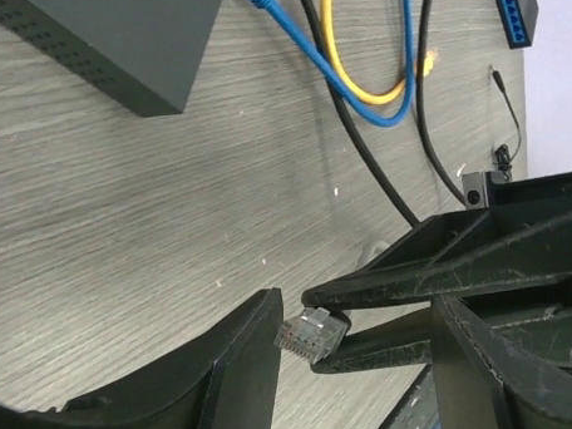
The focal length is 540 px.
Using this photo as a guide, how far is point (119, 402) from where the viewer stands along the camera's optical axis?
73 millimetres

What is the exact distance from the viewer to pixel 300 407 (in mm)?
324

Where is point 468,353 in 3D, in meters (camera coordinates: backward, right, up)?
(-0.091, 0.032, -0.024)

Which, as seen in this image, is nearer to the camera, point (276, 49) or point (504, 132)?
point (276, 49)

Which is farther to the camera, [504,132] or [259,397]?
[504,132]

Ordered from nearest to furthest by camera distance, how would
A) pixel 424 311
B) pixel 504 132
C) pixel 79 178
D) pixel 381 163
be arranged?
pixel 424 311
pixel 79 178
pixel 381 163
pixel 504 132

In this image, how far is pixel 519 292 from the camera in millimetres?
153

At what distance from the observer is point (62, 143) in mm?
207

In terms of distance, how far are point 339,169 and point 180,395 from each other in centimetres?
28.8

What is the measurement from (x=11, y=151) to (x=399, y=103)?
29.5cm

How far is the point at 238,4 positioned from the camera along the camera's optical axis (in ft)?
0.91

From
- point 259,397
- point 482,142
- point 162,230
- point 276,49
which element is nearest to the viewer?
point 259,397

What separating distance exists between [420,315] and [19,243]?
0.14m

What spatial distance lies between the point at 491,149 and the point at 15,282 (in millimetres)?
545

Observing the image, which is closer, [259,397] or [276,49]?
[259,397]

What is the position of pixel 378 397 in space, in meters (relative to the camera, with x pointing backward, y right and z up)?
(-0.404, 0.071, -0.140)

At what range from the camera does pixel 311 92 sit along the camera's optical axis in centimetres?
32.7

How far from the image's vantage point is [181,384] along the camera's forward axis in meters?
0.08

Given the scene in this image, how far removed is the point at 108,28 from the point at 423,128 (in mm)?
309

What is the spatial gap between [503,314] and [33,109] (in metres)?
0.17

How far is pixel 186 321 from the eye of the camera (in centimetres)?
25.4

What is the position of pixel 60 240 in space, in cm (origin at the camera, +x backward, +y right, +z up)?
(-20.7, -8.0, -0.9)

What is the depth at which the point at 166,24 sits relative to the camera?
21.1 cm
